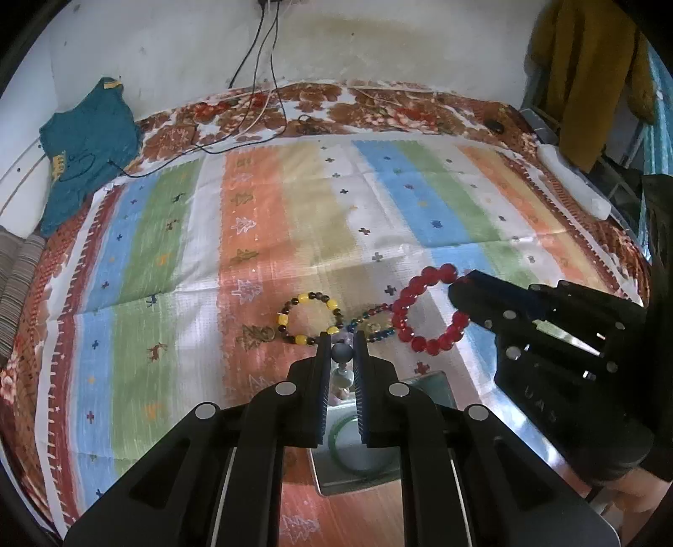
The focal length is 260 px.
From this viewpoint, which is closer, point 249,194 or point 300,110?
point 249,194

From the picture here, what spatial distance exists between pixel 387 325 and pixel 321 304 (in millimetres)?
89

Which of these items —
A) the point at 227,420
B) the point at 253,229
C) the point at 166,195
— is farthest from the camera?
the point at 166,195

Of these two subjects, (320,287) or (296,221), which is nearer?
(320,287)

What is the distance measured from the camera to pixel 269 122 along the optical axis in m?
0.631

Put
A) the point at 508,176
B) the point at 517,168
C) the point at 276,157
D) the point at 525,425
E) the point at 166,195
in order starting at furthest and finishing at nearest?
1. the point at 517,168
2. the point at 508,176
3. the point at 276,157
4. the point at 166,195
5. the point at 525,425

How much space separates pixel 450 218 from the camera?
0.458 metres

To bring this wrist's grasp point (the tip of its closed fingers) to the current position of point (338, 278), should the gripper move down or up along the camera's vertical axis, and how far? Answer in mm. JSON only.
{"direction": "up", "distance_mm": 33}

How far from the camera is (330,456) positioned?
22.3 cm

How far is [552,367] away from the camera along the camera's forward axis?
0.073 meters

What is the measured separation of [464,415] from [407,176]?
0.548m

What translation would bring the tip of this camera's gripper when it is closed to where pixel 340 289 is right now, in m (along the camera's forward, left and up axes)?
(0.219, 0.001, 0.019)

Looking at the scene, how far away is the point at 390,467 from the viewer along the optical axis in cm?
21.8

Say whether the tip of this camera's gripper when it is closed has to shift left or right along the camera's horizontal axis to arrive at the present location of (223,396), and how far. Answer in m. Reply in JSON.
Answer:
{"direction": "left", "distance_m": 0.131}

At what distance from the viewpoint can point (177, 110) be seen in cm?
63.1

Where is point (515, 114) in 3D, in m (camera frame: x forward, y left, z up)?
(0.782, -0.776, 0.725)

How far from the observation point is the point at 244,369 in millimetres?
269

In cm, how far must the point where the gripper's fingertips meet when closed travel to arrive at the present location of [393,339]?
19.9

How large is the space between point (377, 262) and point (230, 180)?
34.4cm

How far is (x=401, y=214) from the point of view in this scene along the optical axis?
0.447 metres

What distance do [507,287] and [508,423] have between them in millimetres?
240

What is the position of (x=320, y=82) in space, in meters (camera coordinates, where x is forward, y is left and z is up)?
(0.727, 0.072, 0.692)

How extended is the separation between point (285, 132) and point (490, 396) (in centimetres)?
73.3

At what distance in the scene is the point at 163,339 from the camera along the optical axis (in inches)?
10.86

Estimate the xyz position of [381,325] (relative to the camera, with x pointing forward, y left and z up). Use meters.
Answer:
(0.324, -0.052, -0.061)

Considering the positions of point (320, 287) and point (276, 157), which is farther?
point (276, 157)

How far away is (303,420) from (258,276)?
303mm
